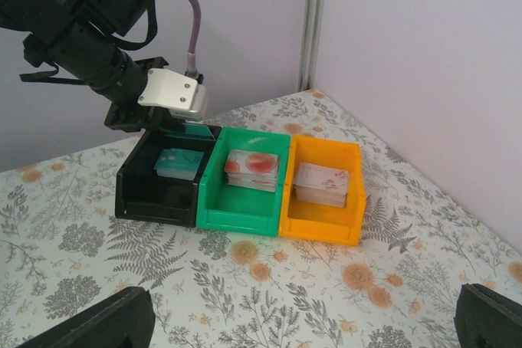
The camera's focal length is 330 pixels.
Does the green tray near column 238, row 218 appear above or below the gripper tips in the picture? above
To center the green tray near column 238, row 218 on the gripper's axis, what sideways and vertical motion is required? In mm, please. left: 102 and down: 177
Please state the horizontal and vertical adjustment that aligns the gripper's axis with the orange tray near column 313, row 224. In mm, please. right: 9 and down: 185
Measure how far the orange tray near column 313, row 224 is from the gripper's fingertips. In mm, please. 389
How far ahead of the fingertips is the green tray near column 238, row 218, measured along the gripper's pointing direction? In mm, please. 343
